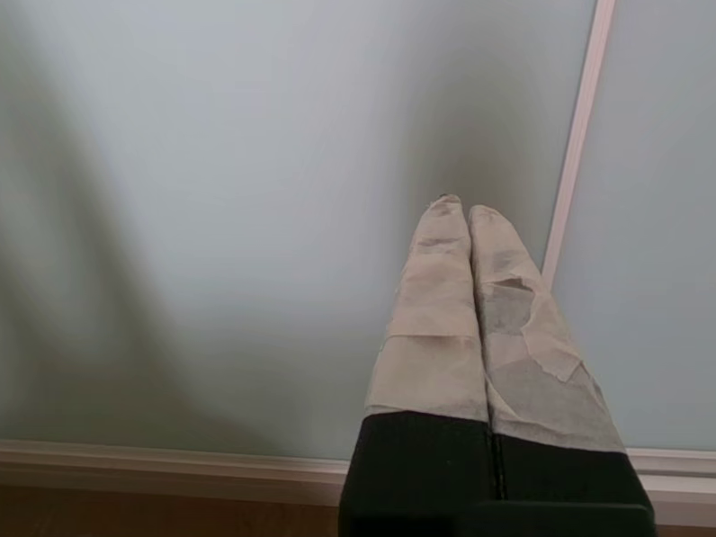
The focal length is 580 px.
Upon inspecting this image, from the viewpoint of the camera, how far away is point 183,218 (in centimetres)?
51.9

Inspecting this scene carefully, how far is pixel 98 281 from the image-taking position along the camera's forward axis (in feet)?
1.929

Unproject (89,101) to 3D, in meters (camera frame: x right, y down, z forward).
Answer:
(-0.201, -0.127, 0.453)

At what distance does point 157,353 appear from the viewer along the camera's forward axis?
0.659 metres

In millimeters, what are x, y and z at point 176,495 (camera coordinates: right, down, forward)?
(-242, 305, 813)

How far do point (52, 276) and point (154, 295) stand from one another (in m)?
0.100

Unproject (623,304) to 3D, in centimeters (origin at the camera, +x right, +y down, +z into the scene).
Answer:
(24.4, 3.3, 51.3)

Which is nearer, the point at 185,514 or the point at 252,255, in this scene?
the point at 252,255

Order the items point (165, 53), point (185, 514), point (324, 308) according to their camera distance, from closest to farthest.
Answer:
point (165, 53) < point (324, 308) < point (185, 514)

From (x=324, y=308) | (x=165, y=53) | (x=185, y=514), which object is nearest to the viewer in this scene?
(x=165, y=53)

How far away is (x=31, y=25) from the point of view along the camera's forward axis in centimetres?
41.7

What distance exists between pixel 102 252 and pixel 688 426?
0.640 metres

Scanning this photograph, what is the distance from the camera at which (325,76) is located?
1.353ft

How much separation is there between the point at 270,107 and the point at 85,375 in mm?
444

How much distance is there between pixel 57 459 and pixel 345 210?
58.2 centimetres

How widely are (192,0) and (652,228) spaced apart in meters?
0.384

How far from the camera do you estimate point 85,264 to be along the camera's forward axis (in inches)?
22.60

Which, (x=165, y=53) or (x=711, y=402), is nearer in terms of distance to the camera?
(x=165, y=53)

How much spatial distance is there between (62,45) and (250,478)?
1.890 feet

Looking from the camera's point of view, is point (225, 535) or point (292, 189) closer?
point (292, 189)

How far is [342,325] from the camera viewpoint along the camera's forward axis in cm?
58.8

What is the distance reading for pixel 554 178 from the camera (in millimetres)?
441

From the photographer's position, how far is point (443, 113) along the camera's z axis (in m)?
0.419
